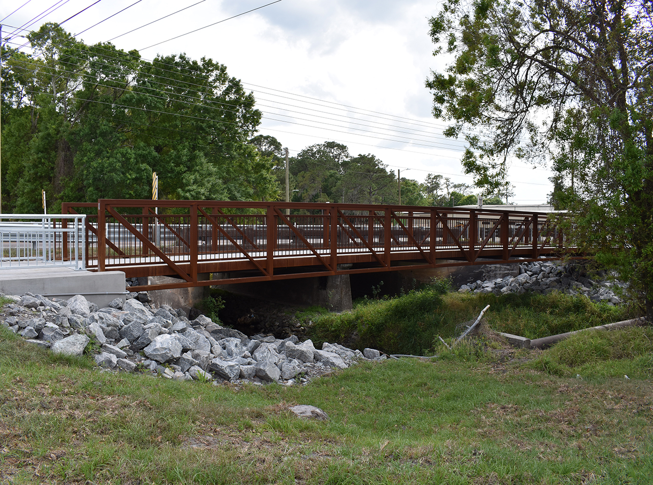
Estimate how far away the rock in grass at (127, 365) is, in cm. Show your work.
Opposite edges: (116, 361), (136, 368)
Actual size ≈ 32.0 cm
Apparent size = √((136 - 116)² + (368 - 361)²) = 21 px
Focal length ≈ 470 px
Depth = focal length × actual size / apparent size = 470 × 32.0 / 21 = 716.2 cm
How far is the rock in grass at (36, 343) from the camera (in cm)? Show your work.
Opposite edges: (25, 340), (50, 345)
Actual size ≈ 38.1 cm
Apparent size = √((50 - 25)² + (345 - 340)²) = 25 px
Depth = focal length × actual size / apparent size = 470 × 38.1 / 25 = 716.3 cm
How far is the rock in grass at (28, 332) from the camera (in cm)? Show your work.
Opposite edges: (20, 333), (38, 333)
Actual size ≈ 26.6 cm
Apparent size = 38 - 20 = 18 px
Depth = focal length × actual size / apparent size = 470 × 26.6 / 18 = 694.6 cm
